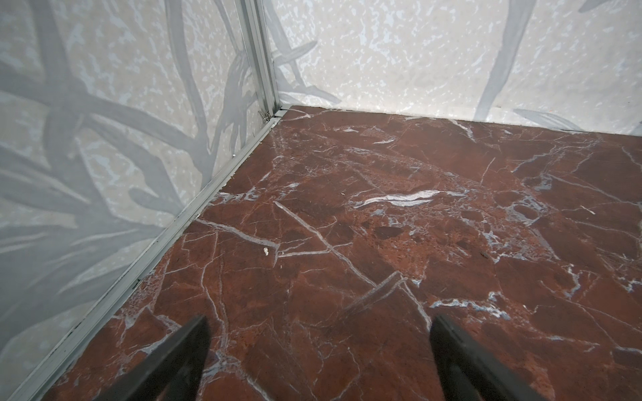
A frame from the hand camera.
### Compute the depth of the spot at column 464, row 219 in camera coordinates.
About 229mm

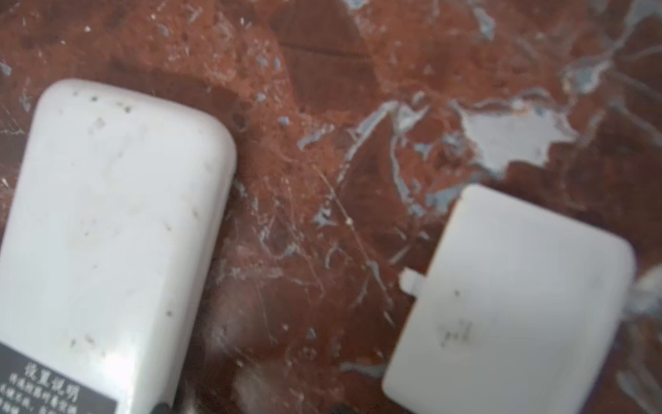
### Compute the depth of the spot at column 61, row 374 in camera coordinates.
About 87mm

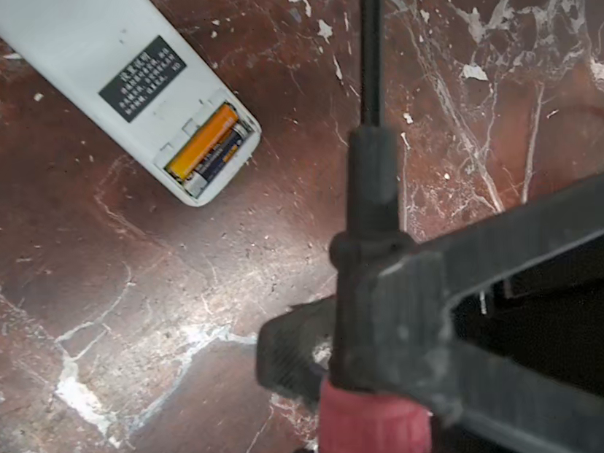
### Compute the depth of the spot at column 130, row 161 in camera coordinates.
About 258mm

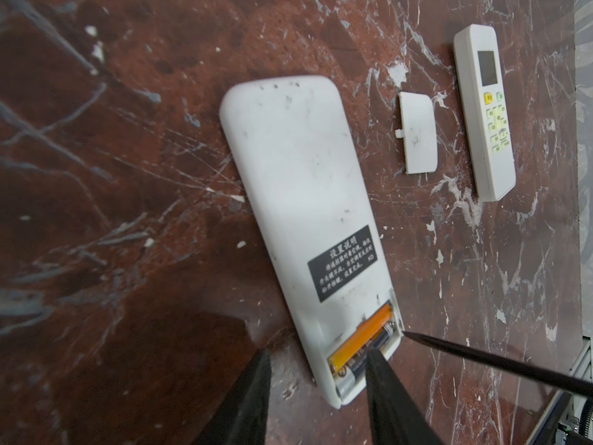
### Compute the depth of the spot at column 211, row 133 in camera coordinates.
About 98mm

